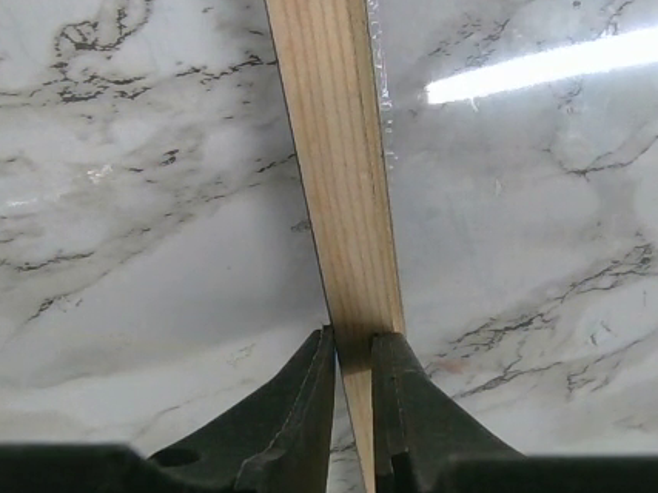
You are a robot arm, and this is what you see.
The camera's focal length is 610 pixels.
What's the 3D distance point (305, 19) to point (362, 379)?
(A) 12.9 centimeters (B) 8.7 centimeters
(B)
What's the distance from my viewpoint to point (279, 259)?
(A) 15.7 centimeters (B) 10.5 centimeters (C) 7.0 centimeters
(A)
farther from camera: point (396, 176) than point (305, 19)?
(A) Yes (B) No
(A)
